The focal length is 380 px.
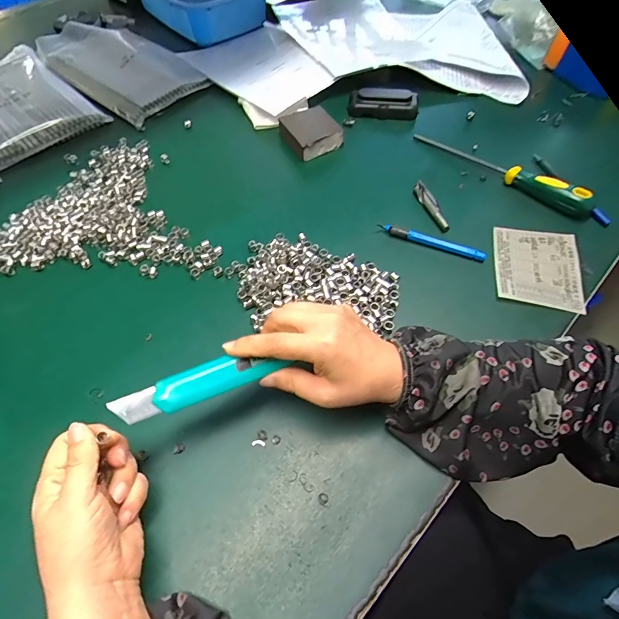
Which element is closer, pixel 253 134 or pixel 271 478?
pixel 271 478

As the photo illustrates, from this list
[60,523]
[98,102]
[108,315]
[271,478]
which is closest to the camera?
[60,523]

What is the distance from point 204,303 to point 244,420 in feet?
0.469

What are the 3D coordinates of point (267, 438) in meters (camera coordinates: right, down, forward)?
(-0.037, 0.112, 0.330)

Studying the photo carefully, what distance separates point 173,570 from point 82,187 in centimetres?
47.2

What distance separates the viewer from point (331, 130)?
0.541 meters

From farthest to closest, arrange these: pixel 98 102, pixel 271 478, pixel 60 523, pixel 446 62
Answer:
pixel 446 62 > pixel 98 102 > pixel 271 478 > pixel 60 523

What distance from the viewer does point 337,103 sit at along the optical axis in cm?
63.3

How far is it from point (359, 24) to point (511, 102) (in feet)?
1.685

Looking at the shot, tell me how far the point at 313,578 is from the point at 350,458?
0.089 m

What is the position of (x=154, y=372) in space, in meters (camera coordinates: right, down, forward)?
(-0.151, 0.061, 0.368)

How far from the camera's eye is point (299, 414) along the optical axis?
1.114 ft

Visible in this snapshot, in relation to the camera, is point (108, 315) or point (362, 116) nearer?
point (108, 315)

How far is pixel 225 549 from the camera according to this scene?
286mm

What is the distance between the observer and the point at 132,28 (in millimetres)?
790

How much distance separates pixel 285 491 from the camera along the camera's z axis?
30.7cm

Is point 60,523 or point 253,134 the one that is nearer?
point 60,523

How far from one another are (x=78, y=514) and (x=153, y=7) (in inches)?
37.27

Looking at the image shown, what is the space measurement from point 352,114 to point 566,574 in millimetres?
624

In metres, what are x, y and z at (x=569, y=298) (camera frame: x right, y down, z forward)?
(0.280, -0.012, 0.407)

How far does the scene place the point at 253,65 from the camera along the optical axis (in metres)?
0.705

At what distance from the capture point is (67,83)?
0.638 m

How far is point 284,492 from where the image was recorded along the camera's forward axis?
12.06 inches
